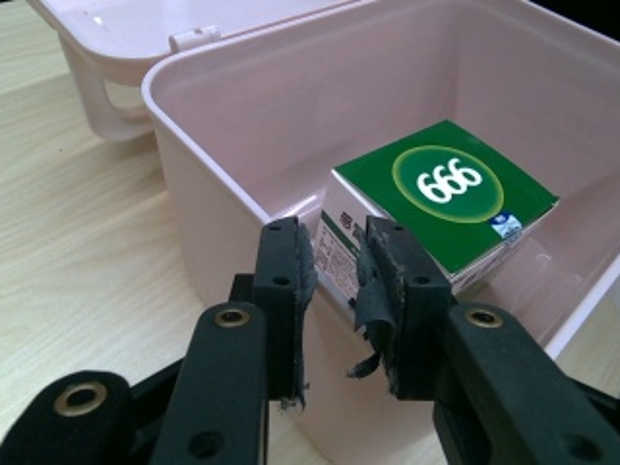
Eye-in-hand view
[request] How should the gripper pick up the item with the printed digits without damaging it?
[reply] Close the jaws gently on two opposite sides and lift it straight up so the thin cardboard isn't crushed.
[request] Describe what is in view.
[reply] A black two-fingered gripper with worn, peeling pads reaches toward an open pale pink plastic bin on a light wood-grain surface. Inside the bin is a green and white box with 999 or 666 printed on top, depending on which way up it is read. The bin's lid is open at the upper left.
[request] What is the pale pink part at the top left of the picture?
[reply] The bin's open lid
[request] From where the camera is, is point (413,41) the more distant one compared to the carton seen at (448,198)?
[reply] Yes
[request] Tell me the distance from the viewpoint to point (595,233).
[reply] Roughly 25.2 cm
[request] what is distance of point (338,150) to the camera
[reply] Roughly 27.6 cm
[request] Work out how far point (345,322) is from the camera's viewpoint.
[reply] Roughly 9.5 cm
